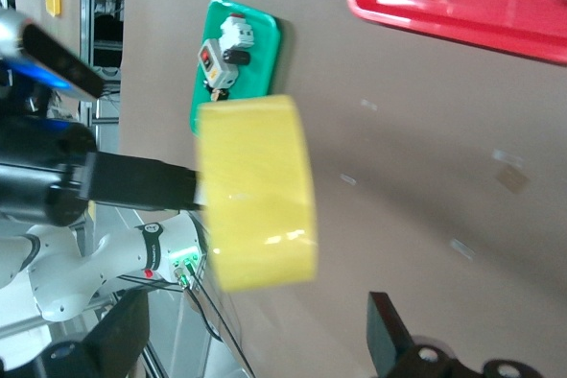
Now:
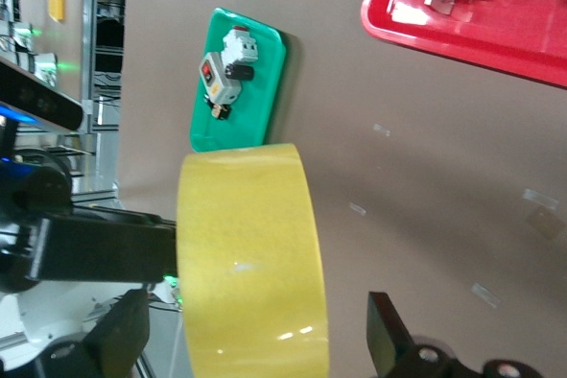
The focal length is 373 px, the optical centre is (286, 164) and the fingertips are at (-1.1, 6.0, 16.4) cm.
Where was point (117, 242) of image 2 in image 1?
[147, 174]
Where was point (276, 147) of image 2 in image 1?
[273, 97]
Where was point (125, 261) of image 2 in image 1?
[153, 191]
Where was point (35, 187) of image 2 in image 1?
[73, 138]
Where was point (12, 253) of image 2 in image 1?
[60, 188]
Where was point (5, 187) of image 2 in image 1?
[49, 134]
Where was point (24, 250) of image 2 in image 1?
[70, 184]
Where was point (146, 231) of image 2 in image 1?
[169, 167]
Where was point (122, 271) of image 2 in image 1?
[150, 198]
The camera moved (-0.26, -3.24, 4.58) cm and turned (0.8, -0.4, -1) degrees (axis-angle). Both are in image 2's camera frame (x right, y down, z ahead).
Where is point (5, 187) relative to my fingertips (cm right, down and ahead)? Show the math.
In image 1: (49, 134)
Lens distortion: small
Corrected for the turn = (49, 134) rotated by (-0.8, 0.4, 1) degrees = (53, 135)
Shift in y = 135 - 187 = -52 px
Pixels from centre = 135 - 164 = -29 px
Depth = (focal length · move down - pixels from centre · move ahead) / shift = (373 · (-3.24) - (-29) · 4.58) / (-52) = (-1208.52 - (-132.82)) / (-52) = -1075.7 / (-52) = 20.7 cm
Right of the camera ≈ -15.8 cm
Down from the camera ≈ 1.3 cm
From the fingertips = (right, down, depth) - fingertips = (-15.8, 1.3, 20.7) - (-1.1, 6.0, 16.4) = (-14.7, -4.7, 4.3) cm
Between the fingers? no
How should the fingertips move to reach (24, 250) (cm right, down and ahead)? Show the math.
In image 1: (70, 184)
Lens distortion: small
Corrected for the turn = (70, 184) rotated by (-0.8, 0.4, 1) degrees = (73, 185)
Shift in y = 185 - 250 = -65 px
Pixels from centre = 185 - 164 = 21 px
Depth = (focal length · move down - pixels from centre · move ahead) / shift = (373 · (-3.24) - 21 · 4.58) / (-65) = (-1208.52 - 96.18) / (-65) = -1304.7 / (-65) = 20.1 cm
Right of the camera ≈ -14.3 cm
Down from the camera ≈ 4.7 cm
From the fingertips = (right, down, depth) - fingertips = (-14.3, 4.7, 20.1) - (-1.1, 6.0, 16.4) = (-13.2, -1.3, 3.7) cm
Between the fingers? no
